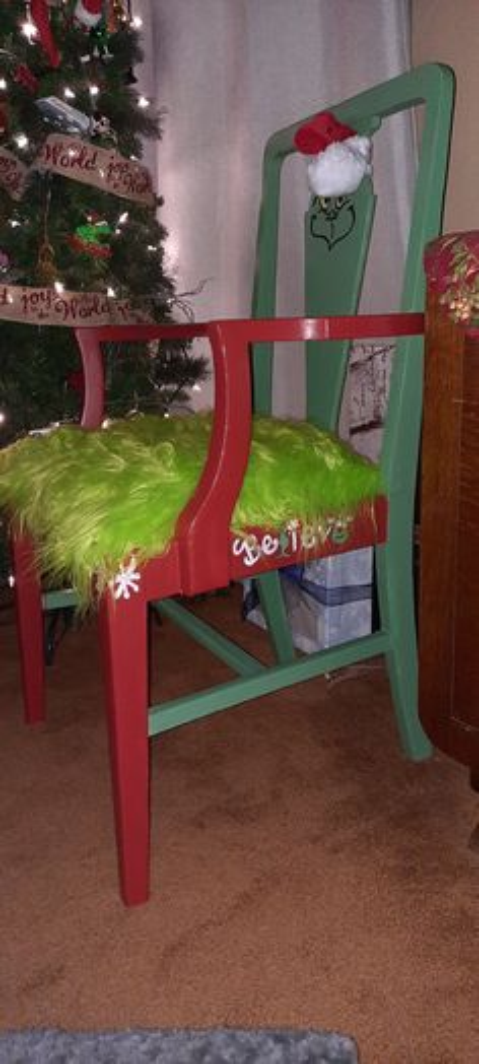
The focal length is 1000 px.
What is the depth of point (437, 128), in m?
1.323
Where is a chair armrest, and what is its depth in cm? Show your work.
Position in the image: (238, 429)
Endpoints: (183, 589), (309, 319)
Span in pixels = sqrt((309 - 183)**2 + (589 - 319)**2) = 298 px
True span ~ 34.5 cm
Distance = focal length * true span / span in pixels = 1000 * 34.5 / 298 = 115.8 cm
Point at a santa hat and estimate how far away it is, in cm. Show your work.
Position in the image: (333, 155)
Endpoints: (313, 118), (354, 191)
Span in pixels = sqrt((354 - 313)**2 + (191 - 118)**2) = 84 px
True span ~ 12.6 cm
Distance = focal length * true span / span in pixels = 1000 * 12.6 / 84 = 150.0 cm
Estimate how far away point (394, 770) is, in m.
1.506
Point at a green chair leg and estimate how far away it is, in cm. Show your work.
Position in the image: (400, 636)
Endpoints: (392, 502), (415, 760)
Span in pixels = sqrt((415 - 392)**2 + (760 - 502)**2) = 259 px
True span ~ 37.0 cm
Distance = focal length * true span / span in pixels = 1000 * 37.0 / 259 = 142.9 cm
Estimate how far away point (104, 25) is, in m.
1.981
